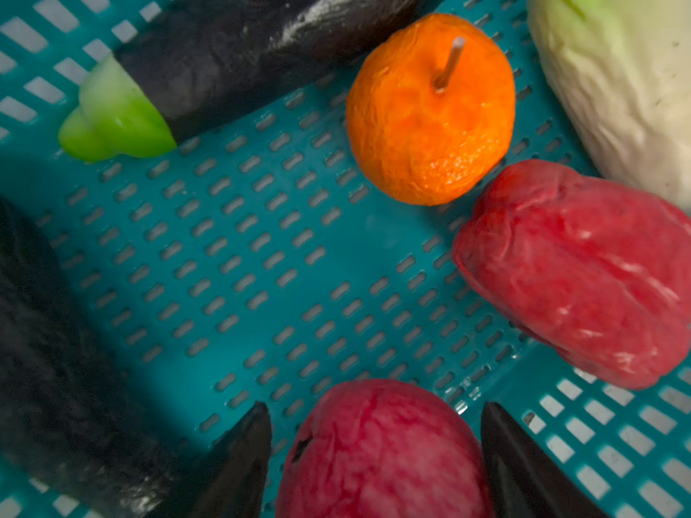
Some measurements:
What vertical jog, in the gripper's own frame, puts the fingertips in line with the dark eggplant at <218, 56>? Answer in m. Up: 0.099 m.
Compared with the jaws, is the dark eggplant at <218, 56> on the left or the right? Left.
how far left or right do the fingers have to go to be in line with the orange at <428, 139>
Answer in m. Right: 0.016 m.
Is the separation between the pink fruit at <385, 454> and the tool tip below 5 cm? Yes.
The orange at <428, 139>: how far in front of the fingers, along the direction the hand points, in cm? 3.5 cm.
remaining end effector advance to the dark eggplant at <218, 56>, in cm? 5.2 cm.
